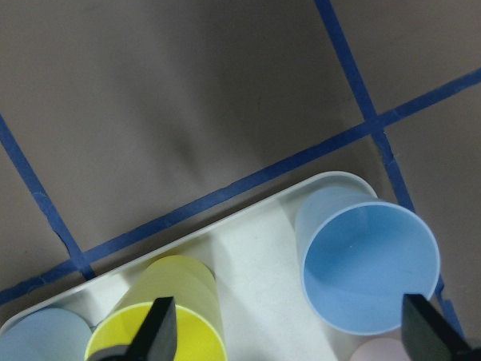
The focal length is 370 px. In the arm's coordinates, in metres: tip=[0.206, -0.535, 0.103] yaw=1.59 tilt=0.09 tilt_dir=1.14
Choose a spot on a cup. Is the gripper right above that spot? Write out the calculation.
Cup: pixel (368, 252)
Where the gripper would land: (263, 223)
Error right in the image ≈ 0.073 m
Error up in the image ≈ -0.017 m
Image right, in the arm's axes = (cos(yaw), sin(yaw)) = (cos(1.59), sin(1.59)) = (-0.019, 1.000)
Image up, in the arm's axes = (-sin(yaw), cos(yaw)) = (-1.000, -0.019)
Move = error right × image right + error up × image up = 0.073 × (-0.019, 1.000) + (-0.017) × (-1.000, -0.019) = (0.016, 0.073) m
New position = tip + move = (0.206, -0.535) + (0.016, 0.073) = (0.222, -0.462) m
Length of the move = √(0.016² + 0.073²) = 0.075 m
Lined up (within 0.02 m)? 0.075 ≥ 0.02, so no
